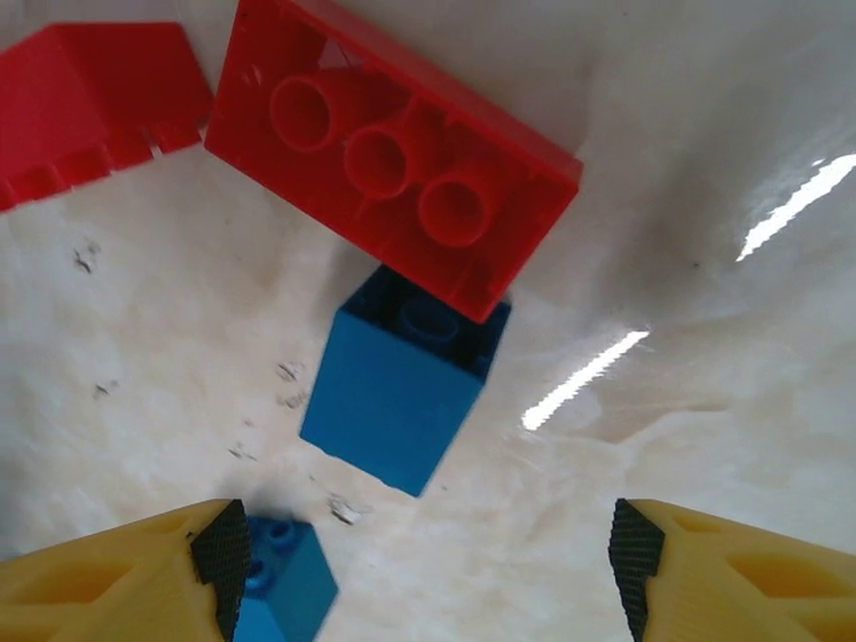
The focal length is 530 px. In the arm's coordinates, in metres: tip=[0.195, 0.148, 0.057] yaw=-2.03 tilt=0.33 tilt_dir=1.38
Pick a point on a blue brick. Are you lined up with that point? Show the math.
Blue brick: pixel (401, 381)
Where the gripper would land: (458, 454)
Offset right in the image ≈ -0.012 m
Offset up in the image ≈ 0.015 m
Image right, in the arm's axes = (cos(yaw), sin(yaw)) = (cos(-2.03), sin(-2.03)) = (-0.443, -0.896)
Image up, in the arm's axes = (-sin(yaw), cos(yaw)) = (0.896, -0.443)
Move = offset right * image right + offset up * image up = -0.012 * (-0.443, -0.896) + 0.015 * (0.896, -0.443) = (0.019, 0.004) m
Target = tip + move = (0.195, 0.148) + (0.019, 0.004) = (0.214, 0.152) m
Distance to move = sqrt(0.019^2 + 0.004^2) = 0.019 m
Lined up (within 0.02 m)? 0.019 < 0.02, so yes
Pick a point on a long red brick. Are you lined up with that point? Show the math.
Long red brick: pixel (395, 174)
Where the gripper would land: (458, 454)
Offset right in the image ≈ -0.017 m
Offset up in the image ≈ 0.053 m
Image right, in the arm's axes = (cos(yaw), sin(yaw)) = (cos(-2.03), sin(-2.03)) = (-0.443, -0.896)
Image up, in the arm's axes = (-sin(yaw), cos(yaw)) = (0.896, -0.443)
Move = offset right * image right + offset up * image up = -0.017 * (-0.443, -0.896) + 0.053 * (0.896, -0.443) = (0.055, -0.008) m
Target = tip + move = (0.195, 0.148) + (0.055, -0.008) = (0.250, 0.140) m
Distance to move = sqrt(0.055^2 + (-0.008)^2) = 0.056 m
Lined up (within 0.02 m)? 0.056 >= 0.02, so no
